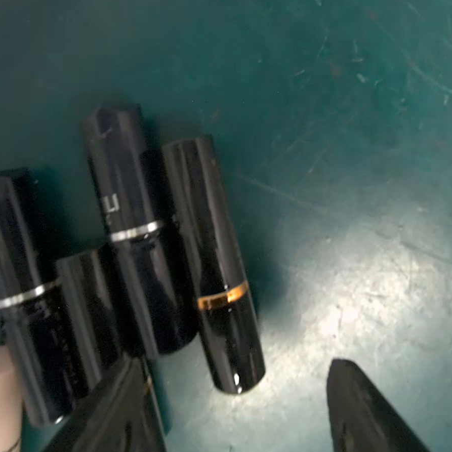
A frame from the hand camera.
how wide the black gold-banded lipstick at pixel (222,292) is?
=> Side to side, the width of the black gold-banded lipstick at pixel (222,292) is about 0.7in.
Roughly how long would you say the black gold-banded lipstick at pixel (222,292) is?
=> The object referred to as the black gold-banded lipstick at pixel (222,292) is roughly 3.1in long.
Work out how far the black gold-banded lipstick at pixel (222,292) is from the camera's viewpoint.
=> The black gold-banded lipstick at pixel (222,292) is at a depth of 4.3in.
